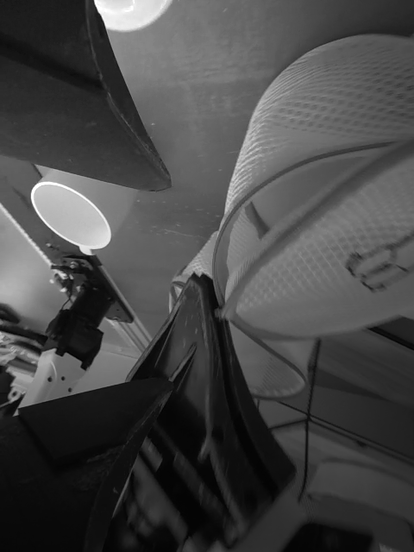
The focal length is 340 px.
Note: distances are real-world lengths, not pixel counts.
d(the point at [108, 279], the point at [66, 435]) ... 21 in
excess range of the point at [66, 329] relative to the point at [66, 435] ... 18 in
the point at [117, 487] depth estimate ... 3 in
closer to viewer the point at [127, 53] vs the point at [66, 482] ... the point at [66, 482]
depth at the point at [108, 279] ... 24 in
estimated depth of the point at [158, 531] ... 8 in
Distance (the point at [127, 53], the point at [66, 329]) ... 16 in
